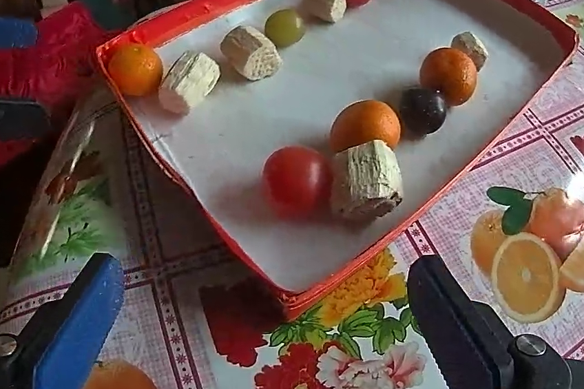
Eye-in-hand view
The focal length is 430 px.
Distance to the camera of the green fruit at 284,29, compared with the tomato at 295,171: farther.
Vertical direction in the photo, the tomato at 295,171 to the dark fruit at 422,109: up.
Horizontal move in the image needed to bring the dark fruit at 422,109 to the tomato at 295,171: left.
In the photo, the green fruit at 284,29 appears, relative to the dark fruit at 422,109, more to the left.
